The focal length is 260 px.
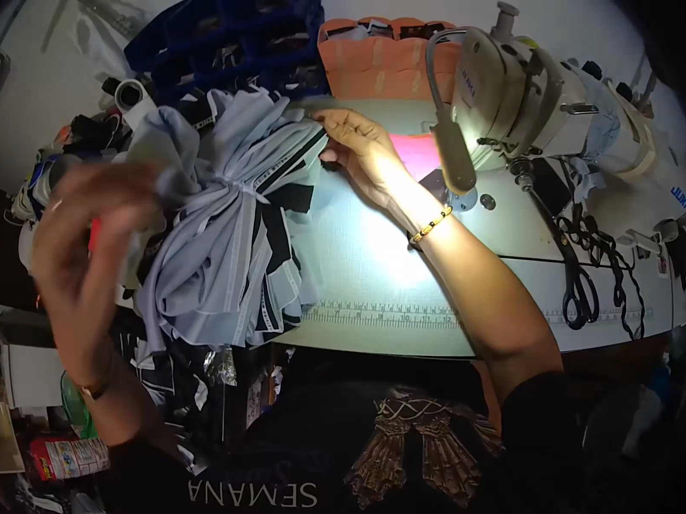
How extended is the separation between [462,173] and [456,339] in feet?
0.674

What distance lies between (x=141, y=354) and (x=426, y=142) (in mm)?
783

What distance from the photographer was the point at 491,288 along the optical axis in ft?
0.753

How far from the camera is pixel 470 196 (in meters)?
0.318

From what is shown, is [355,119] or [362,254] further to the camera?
[362,254]

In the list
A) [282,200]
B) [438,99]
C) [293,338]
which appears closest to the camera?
[438,99]

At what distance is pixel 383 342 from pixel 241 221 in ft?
0.649

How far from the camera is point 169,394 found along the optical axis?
21.08 inches

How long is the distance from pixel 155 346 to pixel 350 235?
24.6cm

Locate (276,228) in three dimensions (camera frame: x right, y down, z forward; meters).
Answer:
(-0.062, -0.027, 0.242)

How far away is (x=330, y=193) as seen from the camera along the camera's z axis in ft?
1.107

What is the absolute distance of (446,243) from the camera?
25.3 centimetres

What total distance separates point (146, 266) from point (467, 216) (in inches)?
13.92

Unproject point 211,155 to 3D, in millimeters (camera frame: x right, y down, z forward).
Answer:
(-113, -93, 199)

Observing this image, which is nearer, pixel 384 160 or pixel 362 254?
pixel 384 160

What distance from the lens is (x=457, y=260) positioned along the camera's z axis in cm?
24.6

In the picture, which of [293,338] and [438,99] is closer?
[438,99]

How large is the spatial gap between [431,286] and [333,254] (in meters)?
0.124

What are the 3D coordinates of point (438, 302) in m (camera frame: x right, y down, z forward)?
(0.113, 0.051, 0.290)

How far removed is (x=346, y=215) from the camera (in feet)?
1.086

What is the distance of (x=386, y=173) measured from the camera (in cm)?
26.3

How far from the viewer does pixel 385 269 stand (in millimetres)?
310

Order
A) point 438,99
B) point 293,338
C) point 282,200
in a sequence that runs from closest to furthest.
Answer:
point 438,99 → point 282,200 → point 293,338
